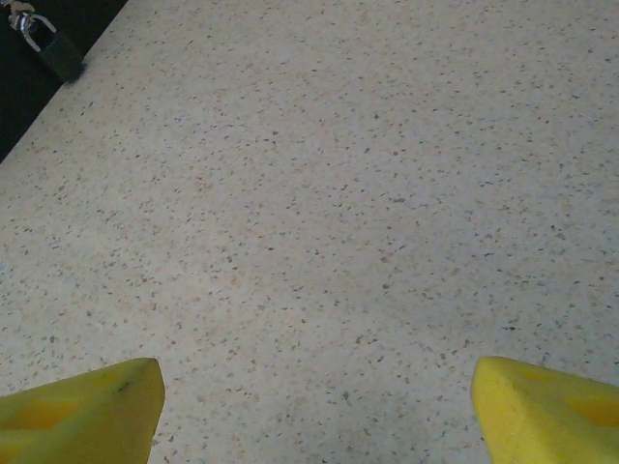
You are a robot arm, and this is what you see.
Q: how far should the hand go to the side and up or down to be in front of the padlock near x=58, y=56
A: left: 21.7 centimeters; up: 6.8 centimeters
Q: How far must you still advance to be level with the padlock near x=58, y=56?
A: 28.4 centimeters
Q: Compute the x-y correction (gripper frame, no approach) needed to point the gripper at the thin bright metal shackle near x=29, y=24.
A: left: 22.4 centimeters; up: 9.1 centimeters
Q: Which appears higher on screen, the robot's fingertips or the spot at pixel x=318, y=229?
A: the spot at pixel x=318, y=229
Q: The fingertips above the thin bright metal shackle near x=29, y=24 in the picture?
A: no
